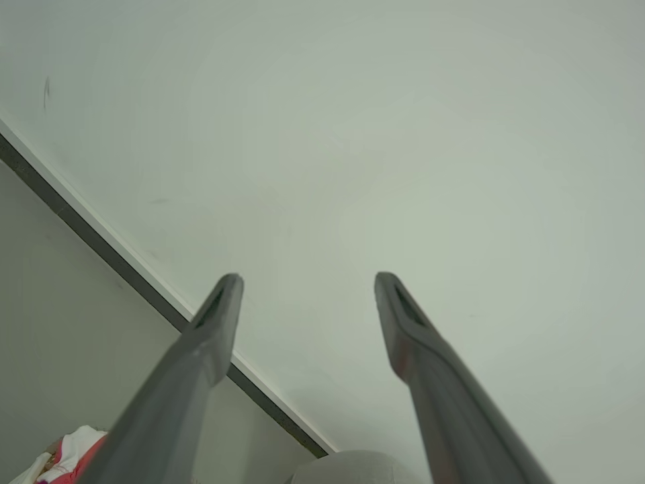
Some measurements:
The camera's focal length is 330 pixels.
point (274, 388) camera depth ... 0.854 metres
farther of point (37, 286) and point (638, 310) ... point (638, 310)
depth to point (398, 351) ... 0.085 metres
nearer of point (27, 414) and point (493, 221) ... point (27, 414)
distance from camera to point (403, 367) ... 0.083 metres
straight-line distance point (27, 414) to point (403, 367) ... 0.593 metres
